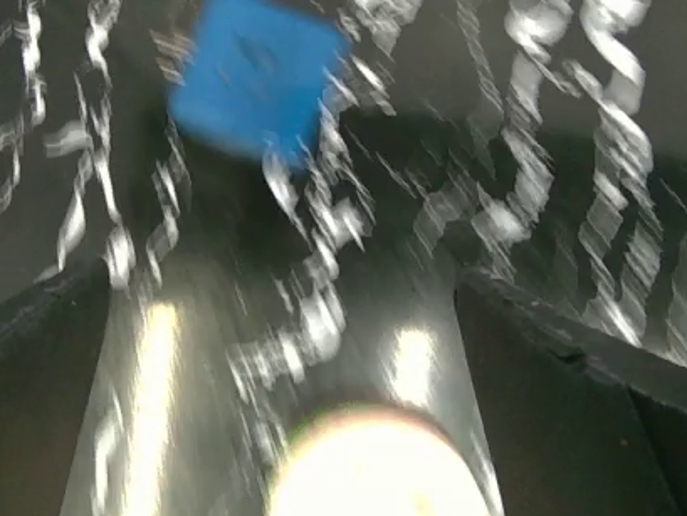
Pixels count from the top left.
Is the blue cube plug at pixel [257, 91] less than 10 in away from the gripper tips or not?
yes

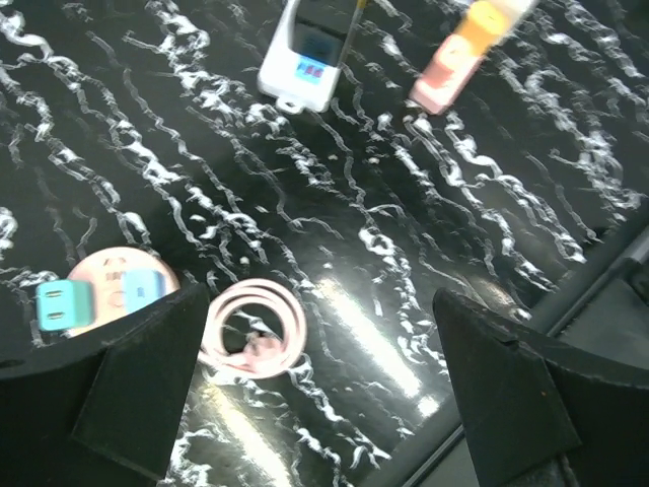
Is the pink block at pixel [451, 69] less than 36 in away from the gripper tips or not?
yes

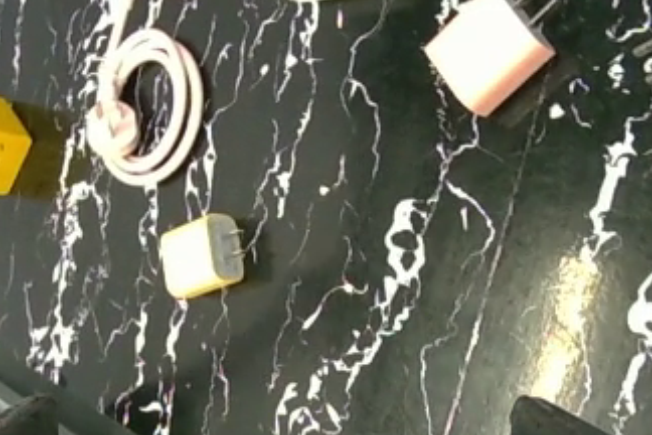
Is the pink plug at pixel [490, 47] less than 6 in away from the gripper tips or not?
no

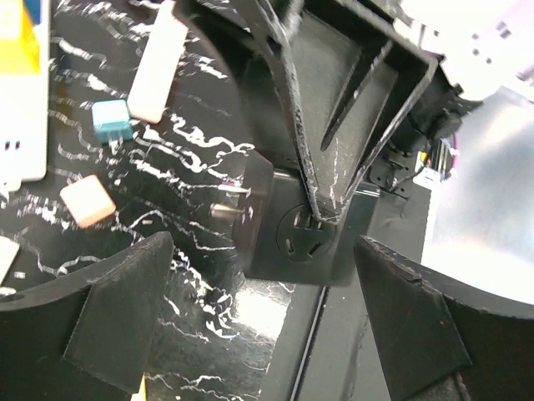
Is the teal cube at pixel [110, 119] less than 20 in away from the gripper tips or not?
yes

